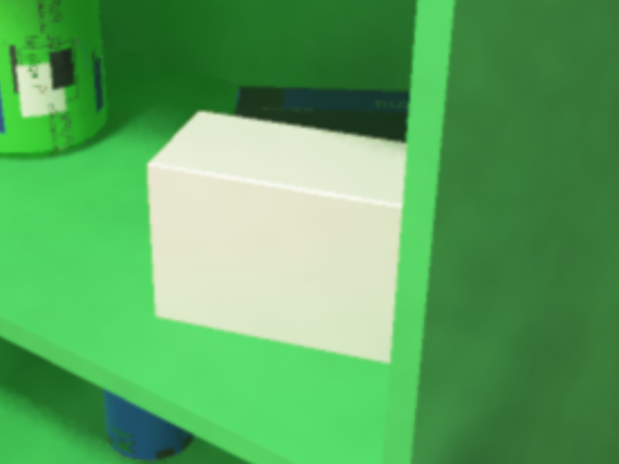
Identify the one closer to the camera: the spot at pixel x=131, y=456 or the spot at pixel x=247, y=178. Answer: The spot at pixel x=247, y=178.
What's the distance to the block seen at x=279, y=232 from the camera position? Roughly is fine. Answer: 16 inches.
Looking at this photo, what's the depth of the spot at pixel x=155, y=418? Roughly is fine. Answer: 25 inches.
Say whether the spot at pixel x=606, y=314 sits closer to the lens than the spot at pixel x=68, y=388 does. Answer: Yep.
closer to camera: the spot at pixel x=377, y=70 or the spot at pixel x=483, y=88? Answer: The spot at pixel x=483, y=88.
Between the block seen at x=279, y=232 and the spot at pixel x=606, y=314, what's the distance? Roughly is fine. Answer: 6 inches.
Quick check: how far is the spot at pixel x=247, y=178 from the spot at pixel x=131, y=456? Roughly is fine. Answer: 12 inches.
